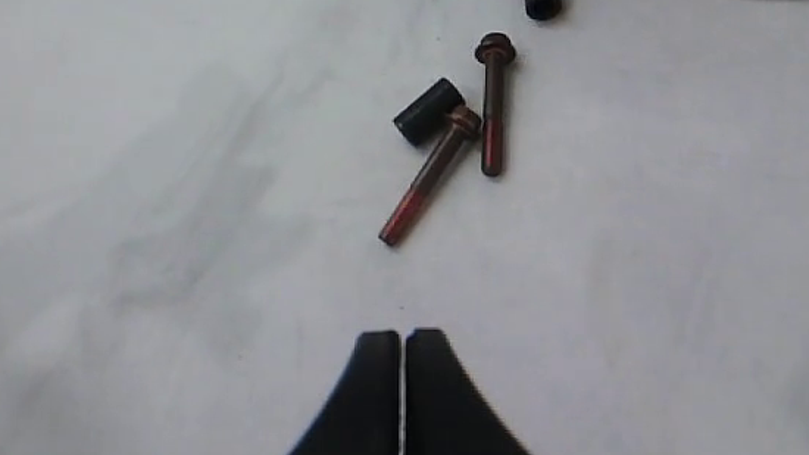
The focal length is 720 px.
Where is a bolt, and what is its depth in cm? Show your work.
Location: (464, 130)
Opposite edges: (394, 245), (471, 111)
Size in the image = √((471 − 394)² + (245 − 111)²) = 155 px
Real size ≈ 7.2 cm
Distance = focal length × real size ÷ size in the image = 720 × 7.2 ÷ 155 = 33.4 cm
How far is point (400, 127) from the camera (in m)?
0.347
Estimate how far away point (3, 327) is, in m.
0.399
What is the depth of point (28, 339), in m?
0.388
